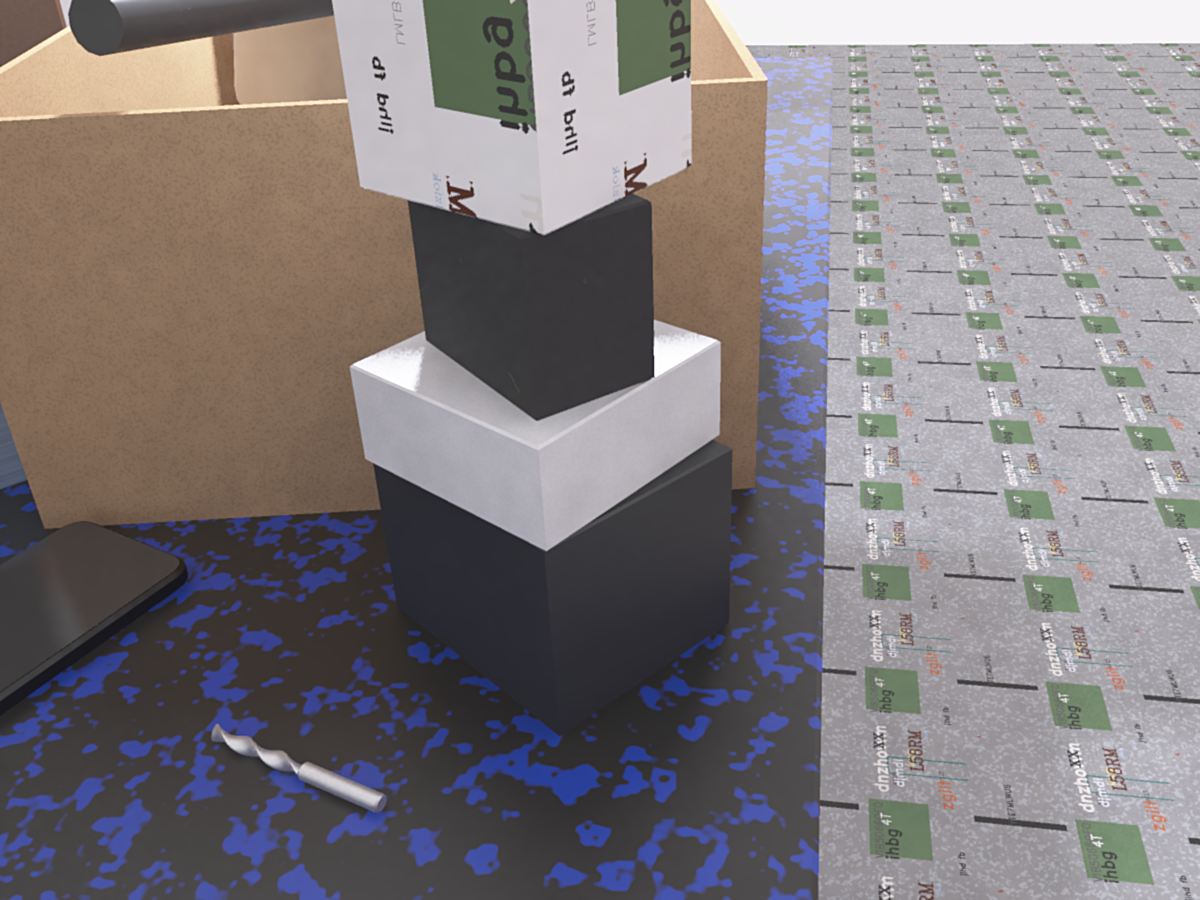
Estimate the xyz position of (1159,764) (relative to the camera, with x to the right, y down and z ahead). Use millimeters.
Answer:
(685, 385, 1438)

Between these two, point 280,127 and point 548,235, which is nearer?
point 548,235

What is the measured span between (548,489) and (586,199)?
0.080 metres

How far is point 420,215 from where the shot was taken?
1.149 ft

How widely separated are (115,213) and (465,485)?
18.1 cm

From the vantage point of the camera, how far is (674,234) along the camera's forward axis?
438mm

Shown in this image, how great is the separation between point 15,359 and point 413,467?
0.192m

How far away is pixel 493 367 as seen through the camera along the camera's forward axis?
0.343 metres

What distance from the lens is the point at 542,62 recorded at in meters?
0.282

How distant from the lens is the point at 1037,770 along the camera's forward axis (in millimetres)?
1438

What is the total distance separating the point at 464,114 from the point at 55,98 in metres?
0.308

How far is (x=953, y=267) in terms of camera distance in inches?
109.08

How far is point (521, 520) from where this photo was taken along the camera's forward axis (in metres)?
0.340

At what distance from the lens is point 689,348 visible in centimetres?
36.8

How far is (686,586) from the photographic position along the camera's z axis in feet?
1.297

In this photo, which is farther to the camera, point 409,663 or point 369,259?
point 369,259

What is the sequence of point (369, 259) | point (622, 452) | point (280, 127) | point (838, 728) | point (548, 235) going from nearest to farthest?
1. point (548, 235)
2. point (622, 452)
3. point (280, 127)
4. point (369, 259)
5. point (838, 728)

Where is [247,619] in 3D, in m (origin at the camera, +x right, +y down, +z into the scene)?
(-0.131, 0.063, 0.437)

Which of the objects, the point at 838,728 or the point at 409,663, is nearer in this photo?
the point at 409,663

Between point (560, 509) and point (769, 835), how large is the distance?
0.370 feet

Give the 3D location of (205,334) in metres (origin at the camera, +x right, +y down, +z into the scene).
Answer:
(-0.152, -0.044, 0.452)

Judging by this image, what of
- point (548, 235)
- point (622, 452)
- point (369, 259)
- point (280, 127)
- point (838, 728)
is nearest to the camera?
point (548, 235)

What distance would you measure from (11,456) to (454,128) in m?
0.322
